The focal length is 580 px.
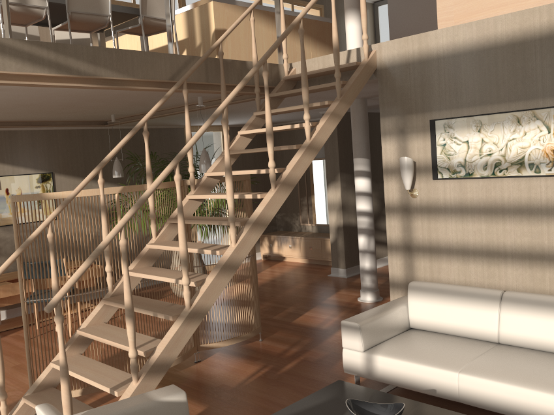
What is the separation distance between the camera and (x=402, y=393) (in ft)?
14.0

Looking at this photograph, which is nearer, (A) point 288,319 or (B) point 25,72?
(B) point 25,72

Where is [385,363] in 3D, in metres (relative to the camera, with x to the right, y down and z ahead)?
(0.74, 1.06, 3.97)

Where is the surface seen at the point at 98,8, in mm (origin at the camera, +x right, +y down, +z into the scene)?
(-1647, -1837, 5250)

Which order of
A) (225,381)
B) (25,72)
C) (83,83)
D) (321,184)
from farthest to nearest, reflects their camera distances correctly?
(321,184) > (225,381) > (83,83) > (25,72)

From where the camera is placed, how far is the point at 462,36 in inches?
177

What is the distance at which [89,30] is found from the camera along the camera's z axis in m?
5.55

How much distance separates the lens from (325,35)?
7838 millimetres

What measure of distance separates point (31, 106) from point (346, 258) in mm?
4694

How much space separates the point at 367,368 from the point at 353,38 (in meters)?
4.05

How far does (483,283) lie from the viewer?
461cm

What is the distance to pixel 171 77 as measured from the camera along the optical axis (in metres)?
4.77

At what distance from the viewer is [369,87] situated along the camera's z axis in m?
5.72

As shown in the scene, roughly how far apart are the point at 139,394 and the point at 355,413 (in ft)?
4.03

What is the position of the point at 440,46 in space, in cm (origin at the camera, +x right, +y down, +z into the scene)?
(130, -128, 463)

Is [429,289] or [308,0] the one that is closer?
[429,289]

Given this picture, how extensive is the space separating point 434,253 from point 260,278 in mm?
4166

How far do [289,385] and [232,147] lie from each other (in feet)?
6.73

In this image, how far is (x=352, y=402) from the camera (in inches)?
127

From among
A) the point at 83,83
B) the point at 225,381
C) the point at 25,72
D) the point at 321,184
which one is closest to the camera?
the point at 25,72

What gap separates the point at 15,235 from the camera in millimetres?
4128

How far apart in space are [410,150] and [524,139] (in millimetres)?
938

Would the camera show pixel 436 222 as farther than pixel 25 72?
Yes
